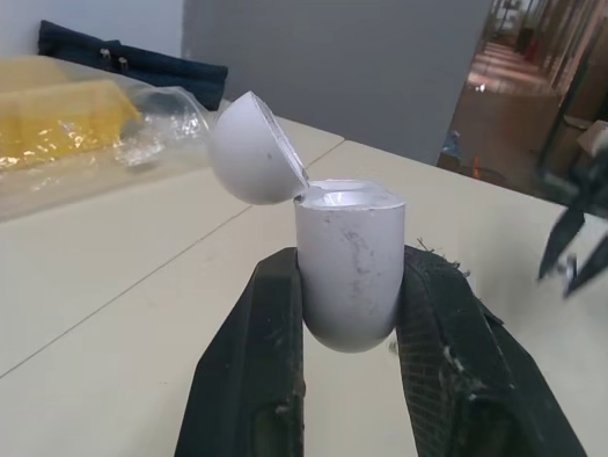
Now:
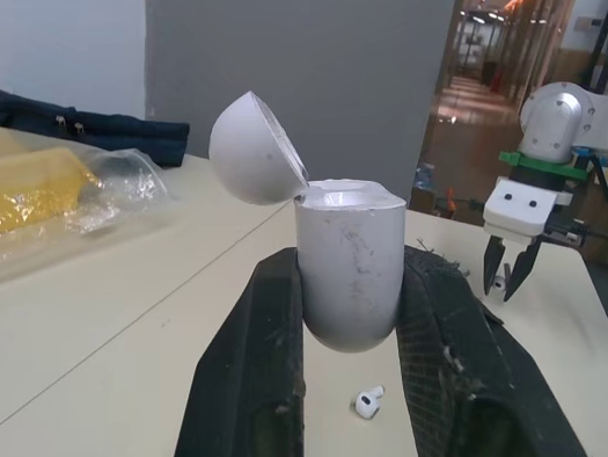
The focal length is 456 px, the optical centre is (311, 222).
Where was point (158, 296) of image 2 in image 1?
[206, 229]
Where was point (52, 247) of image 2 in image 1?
[101, 176]
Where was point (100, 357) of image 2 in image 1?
[156, 280]
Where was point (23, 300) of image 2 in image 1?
[79, 223]
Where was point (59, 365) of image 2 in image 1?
[119, 284]
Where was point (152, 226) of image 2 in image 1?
[195, 164]
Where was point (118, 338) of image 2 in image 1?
[172, 264]
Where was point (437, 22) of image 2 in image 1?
out of view
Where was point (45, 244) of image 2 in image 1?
[95, 173]
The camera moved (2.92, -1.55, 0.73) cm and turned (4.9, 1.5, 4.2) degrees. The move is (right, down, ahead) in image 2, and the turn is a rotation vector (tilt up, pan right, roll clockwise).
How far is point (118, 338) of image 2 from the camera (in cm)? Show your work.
Match in image 1: (172, 264)
Lens distortion: small
Corrected for the turn = (172, 264) rotated by (-4.9, -1.5, -4.2) degrees = (162, 315)
Disparity in x = 162 - 118 = 44 px
Pixels from centre = 162 - 311 = -149 px
Depth = (focal length * move right - pixels from centre * move ahead) / disparity = (456 * 2.92 - (-149) * 0.73) / 44 = (1331.52 - (-108.77)) / 44 = 1440.29 / 44 = 32.7 cm
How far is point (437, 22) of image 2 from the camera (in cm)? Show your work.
Match in image 1: out of view, so can't triangulate
Depth by eye: about 76.6 cm
